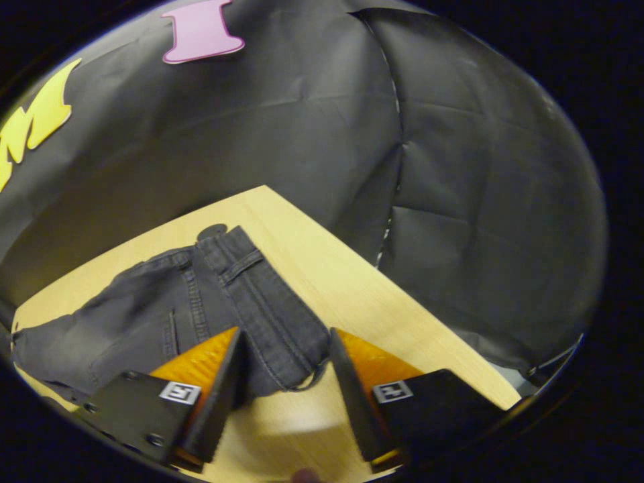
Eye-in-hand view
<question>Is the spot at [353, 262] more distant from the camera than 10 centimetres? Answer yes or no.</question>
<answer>Yes.</answer>
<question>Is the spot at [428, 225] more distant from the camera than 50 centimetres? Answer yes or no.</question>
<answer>Yes.</answer>
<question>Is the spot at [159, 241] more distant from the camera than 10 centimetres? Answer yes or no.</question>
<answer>Yes.</answer>
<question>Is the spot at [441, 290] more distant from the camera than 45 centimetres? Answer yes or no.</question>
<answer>Yes.</answer>
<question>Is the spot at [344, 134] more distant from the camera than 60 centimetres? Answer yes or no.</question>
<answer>No.</answer>
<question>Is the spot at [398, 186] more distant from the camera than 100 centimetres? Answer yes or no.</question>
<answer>No.</answer>
